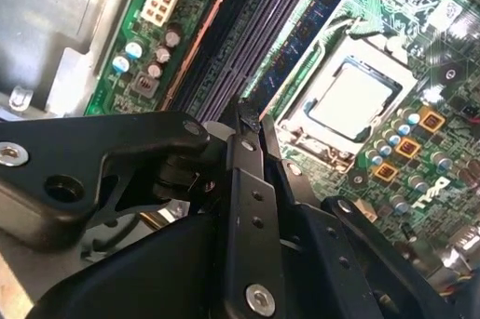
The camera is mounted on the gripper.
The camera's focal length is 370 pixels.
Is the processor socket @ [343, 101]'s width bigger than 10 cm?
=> no
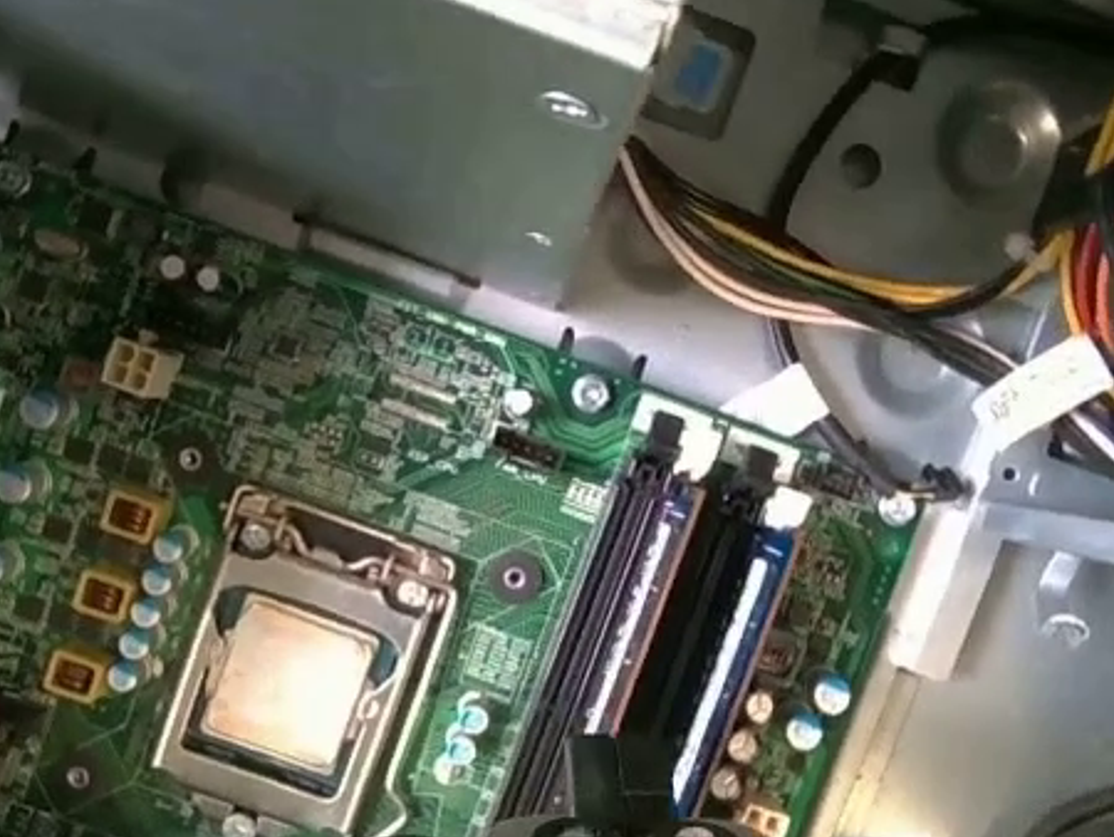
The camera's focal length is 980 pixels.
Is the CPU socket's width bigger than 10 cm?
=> no
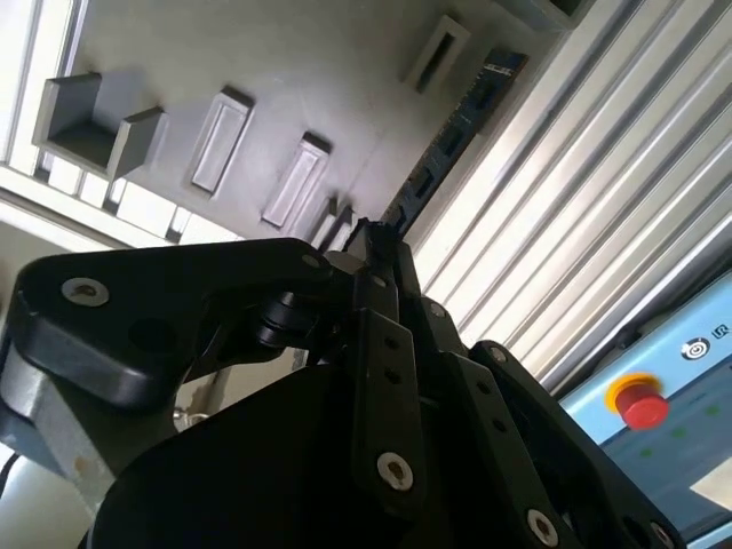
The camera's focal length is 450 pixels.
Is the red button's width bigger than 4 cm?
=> no
